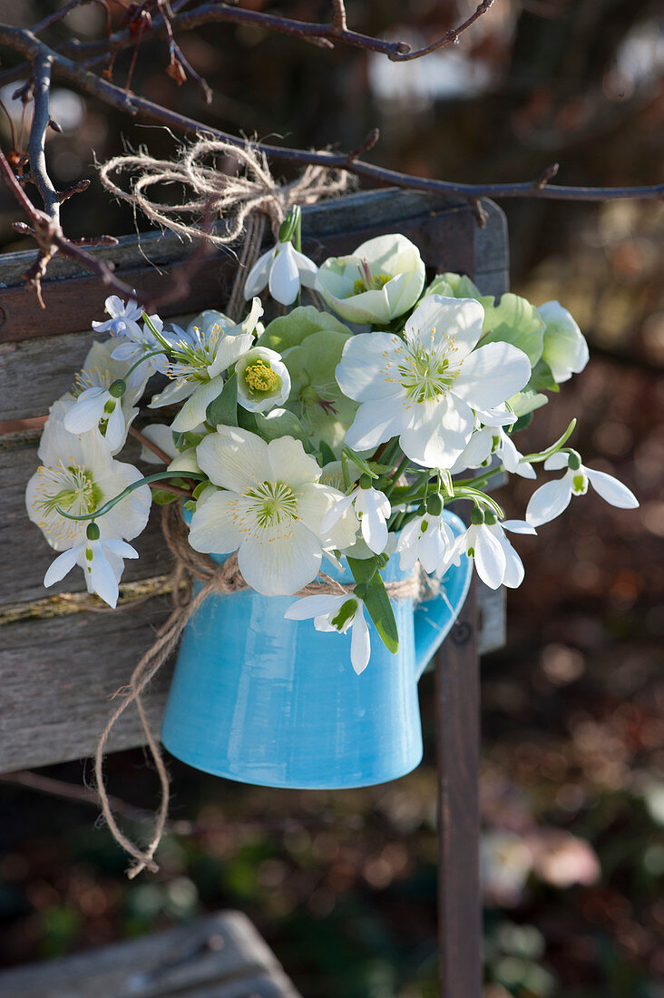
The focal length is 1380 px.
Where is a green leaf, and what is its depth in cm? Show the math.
Pixel: (376, 601)
Opposite edges: (362, 561), (395, 652)
Span in the image = sqrt((395 - 362)**2 + (652 - 561)**2) = 97 px
Actual span ~ 3.7 cm
Depth = focal length * actual span / span in the image = 1380 * 3.7 / 97 = 52.6 cm
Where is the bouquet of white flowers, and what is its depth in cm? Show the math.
Pixel: (316, 433)
Opposite edges: (31, 478), (585, 363)
Span in the image = sqrt((585 - 31)**2 + (478 - 363)**2) = 566 px
Actual span ~ 21.3 cm
Depth = focal length * actual span / span in the image = 1380 * 21.3 / 566 = 51.9 cm
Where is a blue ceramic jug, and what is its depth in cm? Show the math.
Pixel: (303, 689)
Opposite edges: (161, 726), (446, 632)
Span in the image = sqrt((446 - 161)**2 + (726 - 632)**2) = 300 px
Actual span ~ 12.4 cm
Depth = focal length * actual span / span in the image = 1380 * 12.4 / 300 = 57.0 cm
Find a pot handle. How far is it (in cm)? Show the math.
Pixel: (440, 604)
Opposite edges: (418, 678), (464, 524)
Span in the image = sqrt((464 - 418)**2 + (678 - 524)**2) = 161 px
Actual span ~ 7.1 cm
Depth = focal length * actual span / span in the image = 1380 * 7.1 / 161 = 60.9 cm
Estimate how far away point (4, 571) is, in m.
0.603
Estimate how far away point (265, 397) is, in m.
0.509
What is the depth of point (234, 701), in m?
0.571
